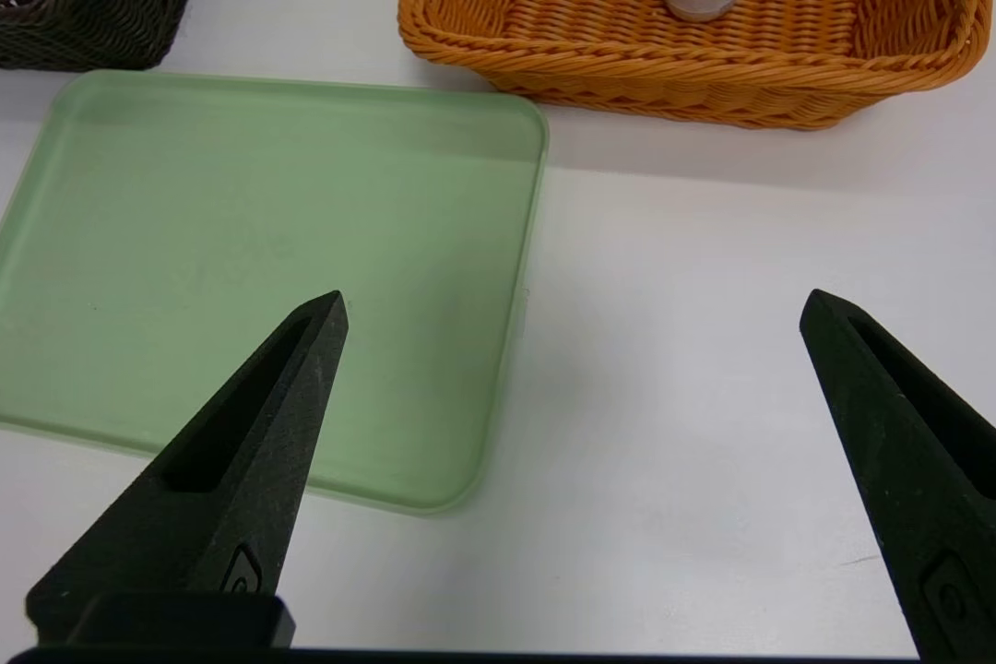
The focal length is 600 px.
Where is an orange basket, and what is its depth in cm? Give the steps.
Location: (788, 63)
Opposite edges: (454, 64), (974, 64)
Size in the image = 974 - 454 = 520 px
Real size: about 25.2 cm
Distance = focal length * real size / size in the image = 600 * 25.2 / 520 = 29.1 cm
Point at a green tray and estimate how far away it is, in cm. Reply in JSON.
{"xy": [226, 196], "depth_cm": 41.6}
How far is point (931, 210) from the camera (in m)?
0.347
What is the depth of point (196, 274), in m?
0.401
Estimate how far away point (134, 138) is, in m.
0.443
